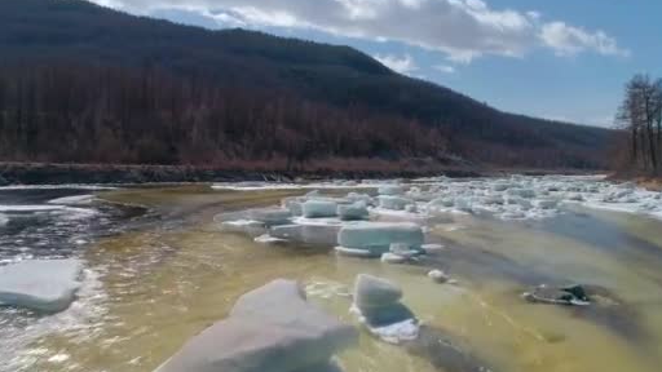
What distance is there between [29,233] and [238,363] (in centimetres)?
1177

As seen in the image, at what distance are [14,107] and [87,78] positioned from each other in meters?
15.0

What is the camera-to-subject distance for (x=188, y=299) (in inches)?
289

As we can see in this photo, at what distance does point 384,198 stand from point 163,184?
26.0 metres

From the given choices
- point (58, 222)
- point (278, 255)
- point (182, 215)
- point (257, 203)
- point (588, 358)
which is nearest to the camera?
point (588, 358)

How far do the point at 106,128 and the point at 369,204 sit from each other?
5427 centimetres

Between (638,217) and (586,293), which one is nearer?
(586,293)

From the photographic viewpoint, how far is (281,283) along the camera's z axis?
604 centimetres

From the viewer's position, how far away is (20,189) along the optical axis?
32.4 m

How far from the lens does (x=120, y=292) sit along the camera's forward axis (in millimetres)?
7648

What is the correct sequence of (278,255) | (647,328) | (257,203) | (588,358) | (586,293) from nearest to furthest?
(588,358)
(647,328)
(586,293)
(278,255)
(257,203)

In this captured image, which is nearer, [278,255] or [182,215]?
[278,255]

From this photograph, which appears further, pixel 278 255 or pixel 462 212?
pixel 462 212

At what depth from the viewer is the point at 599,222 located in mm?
17886

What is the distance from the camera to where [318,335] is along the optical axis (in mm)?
4315

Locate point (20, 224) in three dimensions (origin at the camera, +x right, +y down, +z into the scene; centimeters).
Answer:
(-906, 111, 1513)

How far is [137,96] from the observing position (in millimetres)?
79370

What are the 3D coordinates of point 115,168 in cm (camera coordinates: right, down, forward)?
(-1754, -142, 4236)

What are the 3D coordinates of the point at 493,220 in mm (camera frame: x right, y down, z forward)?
(5532, 1170, 17842)

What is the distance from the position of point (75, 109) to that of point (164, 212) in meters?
59.5

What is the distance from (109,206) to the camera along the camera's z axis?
2174 cm

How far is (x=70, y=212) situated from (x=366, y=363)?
54.3 ft

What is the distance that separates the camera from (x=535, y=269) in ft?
32.6
